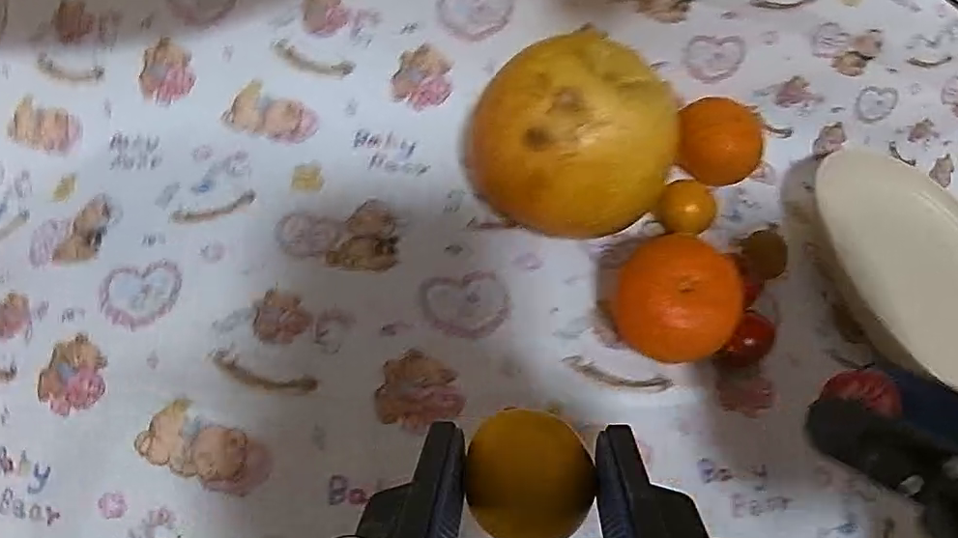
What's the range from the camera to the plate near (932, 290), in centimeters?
approx. 30 centimeters

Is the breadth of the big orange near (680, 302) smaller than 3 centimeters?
nope

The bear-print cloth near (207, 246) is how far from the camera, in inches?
approx. 9 inches

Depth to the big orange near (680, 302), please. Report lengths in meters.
approx. 0.21 meters

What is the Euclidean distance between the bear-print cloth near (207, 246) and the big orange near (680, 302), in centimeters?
approx. 19 centimeters

